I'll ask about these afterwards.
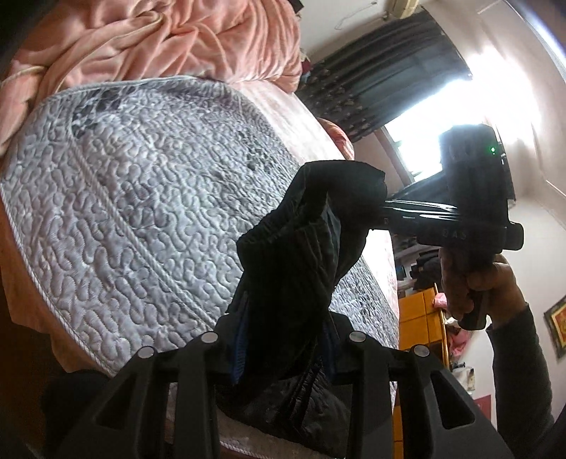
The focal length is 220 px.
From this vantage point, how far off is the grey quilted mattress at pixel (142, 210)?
263 mm
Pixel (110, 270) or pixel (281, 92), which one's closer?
Pixel (110, 270)
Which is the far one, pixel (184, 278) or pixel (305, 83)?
Pixel (305, 83)
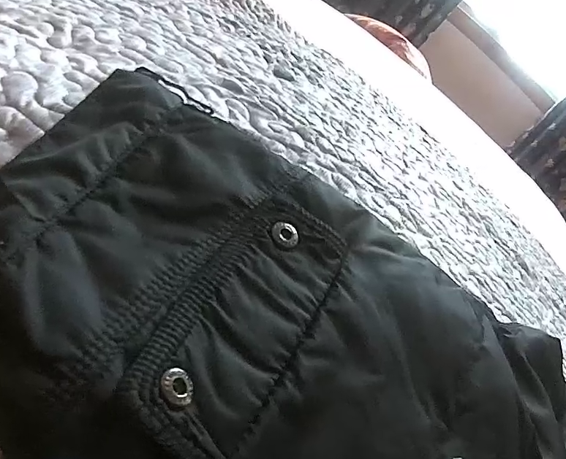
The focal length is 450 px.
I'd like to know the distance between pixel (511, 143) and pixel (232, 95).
3338 mm
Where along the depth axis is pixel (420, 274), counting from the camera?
226 mm
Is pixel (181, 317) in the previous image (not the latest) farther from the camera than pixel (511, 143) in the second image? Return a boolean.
False
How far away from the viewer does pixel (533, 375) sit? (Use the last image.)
242 mm
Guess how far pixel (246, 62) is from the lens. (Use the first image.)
497 mm
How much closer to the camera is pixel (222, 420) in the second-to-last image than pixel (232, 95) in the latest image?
126 mm
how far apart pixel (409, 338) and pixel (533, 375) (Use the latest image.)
123 mm
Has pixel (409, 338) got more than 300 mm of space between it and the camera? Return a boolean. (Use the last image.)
False
